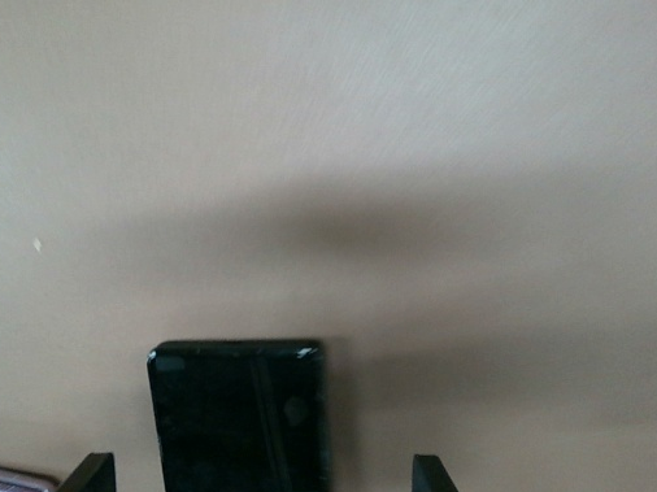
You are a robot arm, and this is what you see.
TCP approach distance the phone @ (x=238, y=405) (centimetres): 3
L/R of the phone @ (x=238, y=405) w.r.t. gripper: left
